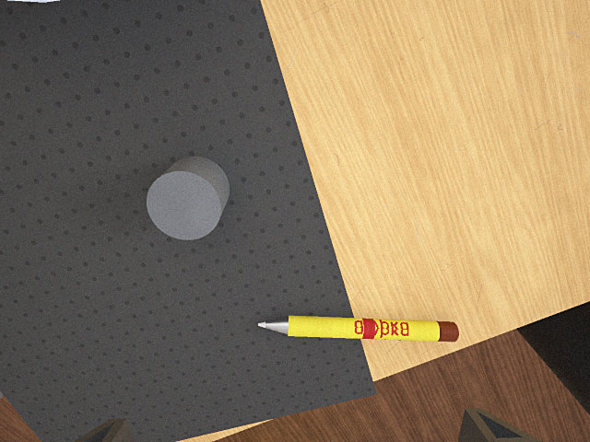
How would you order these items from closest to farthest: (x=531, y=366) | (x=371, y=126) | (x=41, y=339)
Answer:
(x=371, y=126) → (x=41, y=339) → (x=531, y=366)

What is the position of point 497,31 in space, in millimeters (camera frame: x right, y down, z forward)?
(97, -91, 183)

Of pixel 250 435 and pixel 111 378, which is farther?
pixel 250 435

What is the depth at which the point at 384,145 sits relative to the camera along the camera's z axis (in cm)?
20.3

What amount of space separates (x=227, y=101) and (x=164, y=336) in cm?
15.6

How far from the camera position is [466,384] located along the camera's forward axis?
1.44 metres

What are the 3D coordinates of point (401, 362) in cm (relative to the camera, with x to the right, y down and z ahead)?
(7.3, 9.7, 26.2)

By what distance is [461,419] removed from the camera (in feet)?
4.96

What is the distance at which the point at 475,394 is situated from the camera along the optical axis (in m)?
1.46

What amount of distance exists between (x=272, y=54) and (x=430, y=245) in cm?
13.9

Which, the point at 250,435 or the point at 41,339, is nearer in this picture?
the point at 41,339

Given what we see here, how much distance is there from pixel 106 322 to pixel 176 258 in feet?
0.22

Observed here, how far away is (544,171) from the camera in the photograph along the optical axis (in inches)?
8.29

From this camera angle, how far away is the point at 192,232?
0.616 ft

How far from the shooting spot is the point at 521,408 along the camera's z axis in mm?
1493

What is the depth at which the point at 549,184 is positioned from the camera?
0.21 meters

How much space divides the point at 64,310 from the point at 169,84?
0.16 metres
